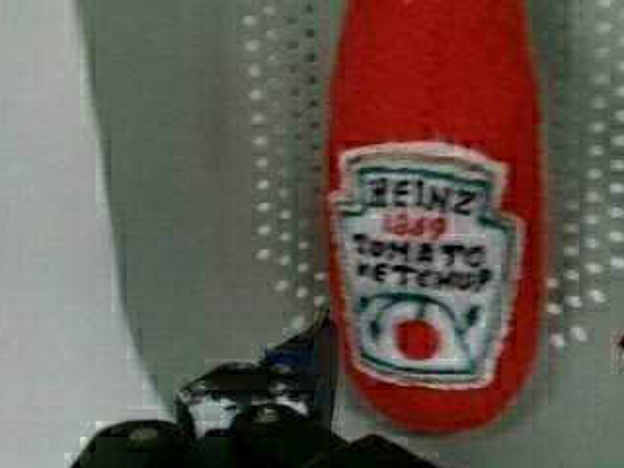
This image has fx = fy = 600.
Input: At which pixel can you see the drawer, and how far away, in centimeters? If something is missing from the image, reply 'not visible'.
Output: not visible
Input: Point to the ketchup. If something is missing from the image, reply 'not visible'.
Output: (431, 225)
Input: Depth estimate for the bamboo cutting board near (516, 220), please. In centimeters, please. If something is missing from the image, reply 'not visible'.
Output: not visible
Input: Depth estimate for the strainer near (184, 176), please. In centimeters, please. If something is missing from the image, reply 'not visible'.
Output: That's 18.9 cm.
